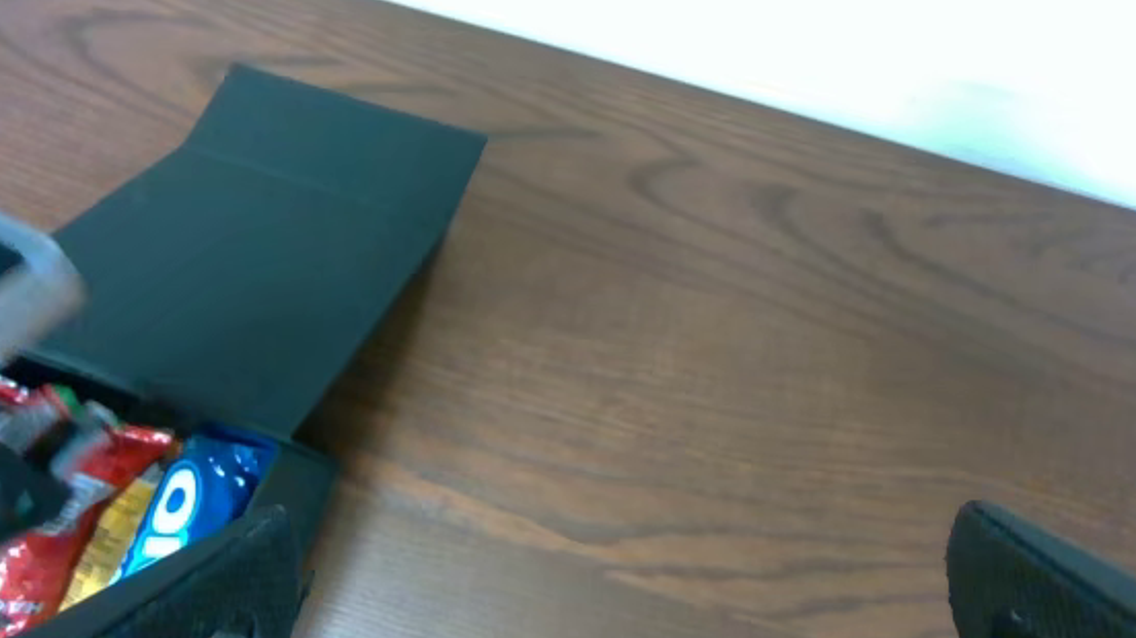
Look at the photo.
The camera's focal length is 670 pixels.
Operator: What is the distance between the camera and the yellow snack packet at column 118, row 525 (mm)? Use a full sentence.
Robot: In this image, the depth of the yellow snack packet at column 118, row 525 is roughly 347 mm.
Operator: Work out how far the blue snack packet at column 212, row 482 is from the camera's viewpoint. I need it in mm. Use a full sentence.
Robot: In camera coordinates, the blue snack packet at column 212, row 482 has a depth of 319 mm.
